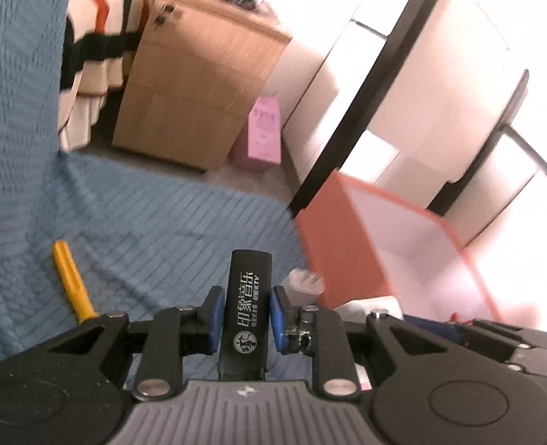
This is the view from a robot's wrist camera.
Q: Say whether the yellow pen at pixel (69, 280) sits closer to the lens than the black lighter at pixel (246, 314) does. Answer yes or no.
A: No.
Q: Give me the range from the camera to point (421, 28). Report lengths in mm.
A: 386 millimetres.
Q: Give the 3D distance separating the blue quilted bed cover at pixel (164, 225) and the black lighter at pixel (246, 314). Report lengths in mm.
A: 308 millimetres.
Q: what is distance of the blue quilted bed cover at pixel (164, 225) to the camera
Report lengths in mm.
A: 405 millimetres.
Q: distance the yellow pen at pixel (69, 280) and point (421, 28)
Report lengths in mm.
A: 585 millimetres.
